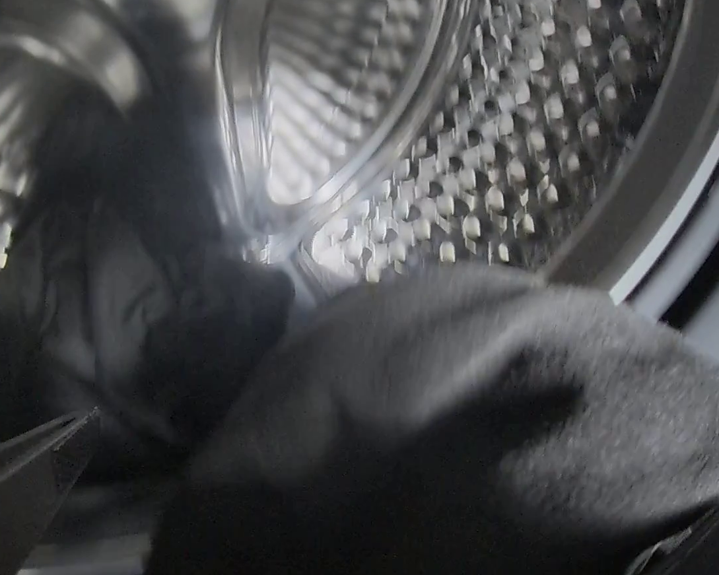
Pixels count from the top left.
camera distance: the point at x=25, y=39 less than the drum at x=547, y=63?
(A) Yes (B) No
(A)

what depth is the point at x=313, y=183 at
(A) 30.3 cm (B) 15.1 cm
(A)

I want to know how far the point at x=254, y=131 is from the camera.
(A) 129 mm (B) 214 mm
(B)

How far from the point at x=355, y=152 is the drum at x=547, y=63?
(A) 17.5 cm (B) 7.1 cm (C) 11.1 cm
(A)

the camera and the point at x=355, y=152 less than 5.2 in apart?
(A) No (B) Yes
(A)

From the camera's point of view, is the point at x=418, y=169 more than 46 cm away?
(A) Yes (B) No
(B)

